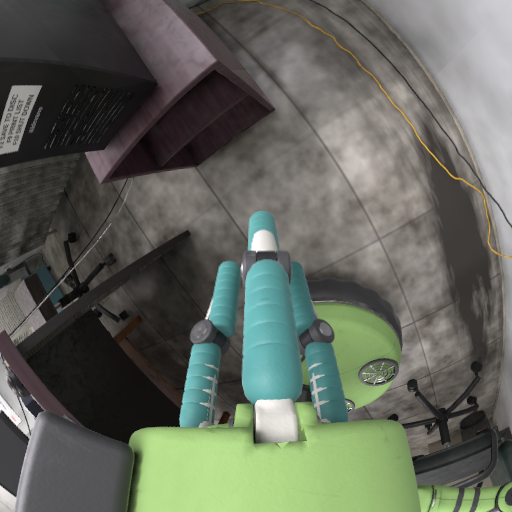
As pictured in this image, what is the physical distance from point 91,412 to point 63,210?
1.151 m

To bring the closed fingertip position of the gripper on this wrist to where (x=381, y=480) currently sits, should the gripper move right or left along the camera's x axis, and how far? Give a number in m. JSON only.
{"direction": "right", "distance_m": 0.019}

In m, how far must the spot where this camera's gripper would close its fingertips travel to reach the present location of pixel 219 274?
0.025

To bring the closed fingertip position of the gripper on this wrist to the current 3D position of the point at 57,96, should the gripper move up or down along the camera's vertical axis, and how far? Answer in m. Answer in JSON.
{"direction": "up", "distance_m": 0.200}

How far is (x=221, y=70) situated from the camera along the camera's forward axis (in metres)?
0.296

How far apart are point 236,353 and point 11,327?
1.596 m

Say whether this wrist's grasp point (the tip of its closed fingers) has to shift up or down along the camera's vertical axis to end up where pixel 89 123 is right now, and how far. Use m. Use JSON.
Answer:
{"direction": "up", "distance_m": 0.212}

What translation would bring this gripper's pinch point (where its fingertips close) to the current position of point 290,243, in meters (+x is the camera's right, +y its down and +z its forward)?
(0.115, -0.049, 0.676)

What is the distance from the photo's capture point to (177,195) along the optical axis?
2.805 ft

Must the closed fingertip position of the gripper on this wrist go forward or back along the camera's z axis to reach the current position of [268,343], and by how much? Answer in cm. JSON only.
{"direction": "back", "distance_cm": 8.1}

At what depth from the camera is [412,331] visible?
0.797 meters

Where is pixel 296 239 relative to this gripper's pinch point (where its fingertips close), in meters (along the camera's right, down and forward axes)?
(0.134, -0.062, 0.664)

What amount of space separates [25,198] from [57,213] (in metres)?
0.617

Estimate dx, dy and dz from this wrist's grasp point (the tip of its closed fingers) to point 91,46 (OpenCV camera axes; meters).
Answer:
(-0.227, -0.291, 0.044)

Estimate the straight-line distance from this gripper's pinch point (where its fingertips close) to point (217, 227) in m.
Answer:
0.753

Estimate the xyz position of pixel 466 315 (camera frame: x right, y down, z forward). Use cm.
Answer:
(88.0, 24.9, 69.5)

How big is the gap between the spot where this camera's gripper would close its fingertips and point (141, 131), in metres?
0.368

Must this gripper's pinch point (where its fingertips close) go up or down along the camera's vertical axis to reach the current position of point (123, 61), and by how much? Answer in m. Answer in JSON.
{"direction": "up", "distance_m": 0.294}

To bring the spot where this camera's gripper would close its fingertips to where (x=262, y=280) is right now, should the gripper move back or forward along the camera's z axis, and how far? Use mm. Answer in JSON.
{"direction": "back", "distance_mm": 64}

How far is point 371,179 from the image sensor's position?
2.123ft
